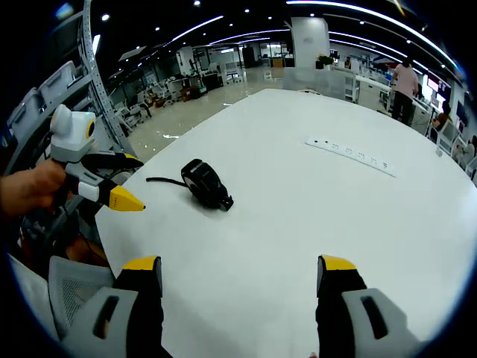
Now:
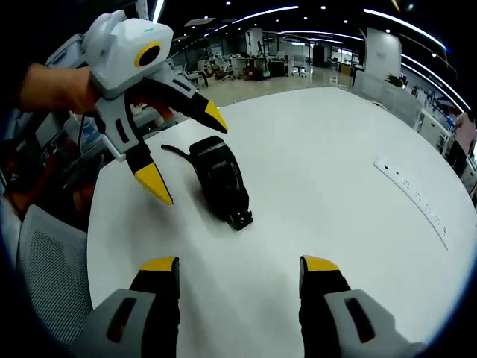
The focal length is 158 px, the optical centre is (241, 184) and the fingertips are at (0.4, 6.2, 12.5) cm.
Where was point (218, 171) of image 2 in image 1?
[206, 177]
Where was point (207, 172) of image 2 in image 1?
[200, 180]
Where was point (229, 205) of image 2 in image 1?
[217, 197]
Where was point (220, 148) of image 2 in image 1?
[202, 165]
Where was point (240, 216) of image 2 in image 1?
[225, 201]
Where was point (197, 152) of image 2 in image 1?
[189, 171]
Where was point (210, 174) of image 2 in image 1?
[202, 181]
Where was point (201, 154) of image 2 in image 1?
[192, 171]
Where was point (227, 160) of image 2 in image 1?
[209, 170]
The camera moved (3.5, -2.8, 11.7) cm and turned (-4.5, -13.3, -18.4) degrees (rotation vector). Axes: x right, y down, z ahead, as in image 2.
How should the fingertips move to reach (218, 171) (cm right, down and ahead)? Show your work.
Same point in image 1: (206, 177)
Lens distortion: small
Corrected for the turn = (206, 177) rotated by (4.5, 13.3, 18.4) degrees = (248, 160)
Shift in x = 248 - 218 = 30 px
Pixels from centre = 248 - 241 = 7 px
Depth = (focal length * move right - pixels from centre * move ahead) / shift = (158 * 3.5 - 7 * 11.7) / 30 = (553 - 81.9) / 30 = 471.1 / 30 = 15.7 cm
Right of the camera = (x - centre x) * depth / focal length = (218 - 241) * 15.7 / 158 = -2.3 cm
Down from the camera = (y - centre y) * depth / focal length = (171 - 184) * 15.7 / 158 = -1.3 cm
From the fingertips = (right, down, depth) - fingertips = (-2.3, -1.3, 15.7) - (0.4, 6.2, 12.5) = (-2.7, -7.5, 3.2) cm
If I closed now, would that point be between the fingertips? no
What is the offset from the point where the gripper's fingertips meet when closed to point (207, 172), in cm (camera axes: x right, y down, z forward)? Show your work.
Same point in image 1: (200, 180)
Lens distortion: small
Corrected for the turn = (200, 180) rotated by (4.5, 13.3, 18.4) degrees = (242, 161)
Shift in x = 242 - 207 = 35 px
Pixels from centre = 242 - 241 = 1 px
Depth = (focal length * move right - pixels from centre * move ahead) / shift = (158 * 3.5 - 1 * 11.7) / 35 = (553 - 11.7) / 35 = 541.3 / 35 = 15.5 cm
Right of the camera = (x - centre x) * depth / focal length = (207 - 241) * 15.5 / 158 = -3.3 cm
Down from the camera = (y - centre y) * depth / focal length = (172 - 184) * 15.5 / 158 = -1.2 cm
From the fingertips = (right, down, depth) - fingertips = (-3.3, -1.2, 15.5) - (0.4, 6.2, 12.5) = (-3.7, -7.4, 3.0) cm
If I closed now, would that point be between the fingertips? no
